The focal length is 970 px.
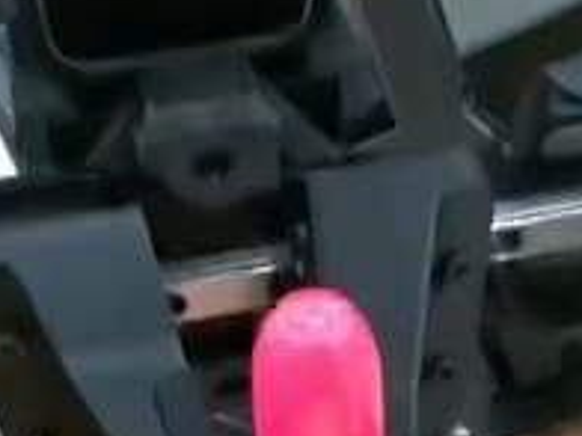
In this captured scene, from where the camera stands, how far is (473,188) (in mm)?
149

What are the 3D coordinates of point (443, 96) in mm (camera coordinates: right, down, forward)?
(78, -61, 506)

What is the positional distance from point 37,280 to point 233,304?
1.60 inches

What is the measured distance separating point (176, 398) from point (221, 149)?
44 millimetres

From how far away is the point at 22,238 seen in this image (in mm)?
139

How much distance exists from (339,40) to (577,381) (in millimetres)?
428

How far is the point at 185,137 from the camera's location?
154 millimetres

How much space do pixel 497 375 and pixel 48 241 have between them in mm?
460

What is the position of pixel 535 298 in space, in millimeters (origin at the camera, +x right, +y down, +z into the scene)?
(49, 17, 195)

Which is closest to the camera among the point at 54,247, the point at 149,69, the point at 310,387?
the point at 310,387

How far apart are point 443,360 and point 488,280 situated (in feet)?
0.123

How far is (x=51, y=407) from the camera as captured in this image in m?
0.148

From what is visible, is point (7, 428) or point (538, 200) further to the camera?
point (538, 200)

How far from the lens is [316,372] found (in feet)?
0.278

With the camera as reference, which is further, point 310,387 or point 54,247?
point 54,247

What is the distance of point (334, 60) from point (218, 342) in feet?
0.178

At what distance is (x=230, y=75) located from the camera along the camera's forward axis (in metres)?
0.161

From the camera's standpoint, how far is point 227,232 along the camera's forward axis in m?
0.166

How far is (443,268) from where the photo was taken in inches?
5.94

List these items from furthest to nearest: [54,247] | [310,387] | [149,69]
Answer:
[149,69] → [54,247] → [310,387]

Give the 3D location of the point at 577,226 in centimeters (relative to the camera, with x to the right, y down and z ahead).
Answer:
(5.1, 0.2, 17.5)

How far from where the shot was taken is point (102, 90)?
16.0 centimetres
